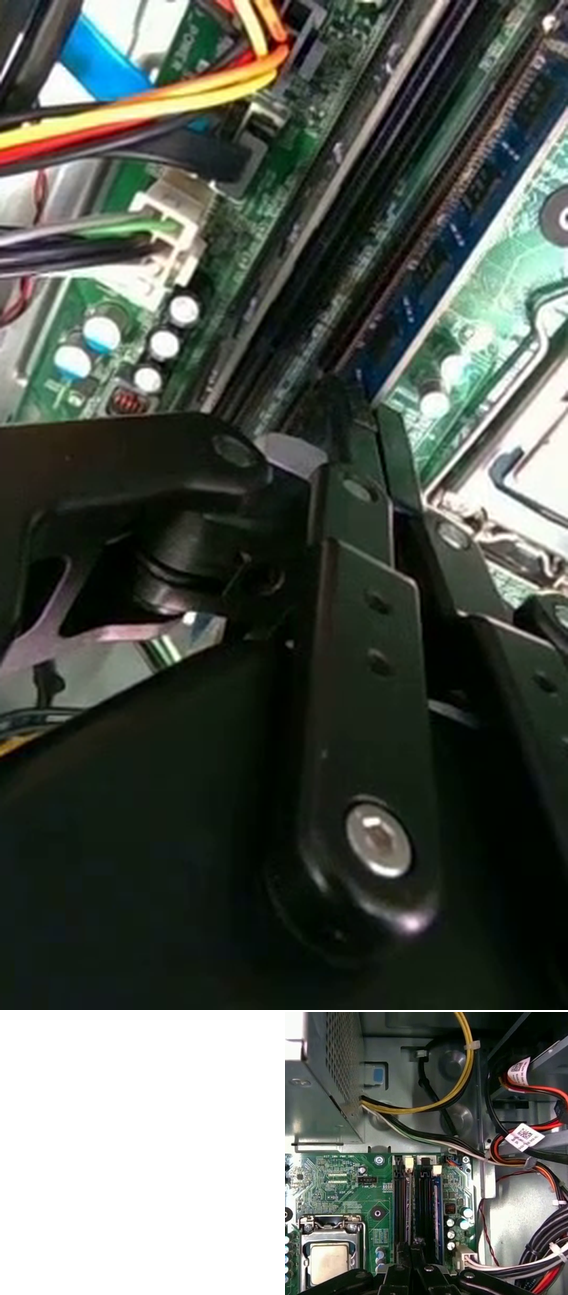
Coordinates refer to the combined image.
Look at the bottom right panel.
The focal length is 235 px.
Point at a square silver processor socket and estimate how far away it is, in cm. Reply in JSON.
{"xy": [327, 1262], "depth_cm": 18.1}
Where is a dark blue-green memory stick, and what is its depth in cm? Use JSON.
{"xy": [437, 1207], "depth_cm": 17.4}
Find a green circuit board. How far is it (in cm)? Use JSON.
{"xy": [342, 1172], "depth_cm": 19.3}
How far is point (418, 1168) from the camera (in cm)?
19.1
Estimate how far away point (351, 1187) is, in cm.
19.3
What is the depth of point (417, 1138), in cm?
19.4
